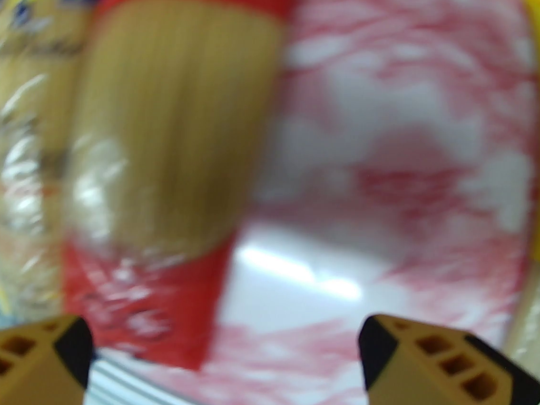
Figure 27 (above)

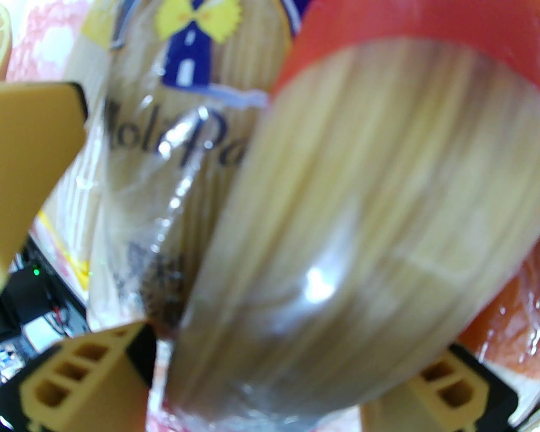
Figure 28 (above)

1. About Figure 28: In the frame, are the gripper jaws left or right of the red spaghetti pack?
Left
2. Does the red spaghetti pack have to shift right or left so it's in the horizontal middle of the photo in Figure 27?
Right
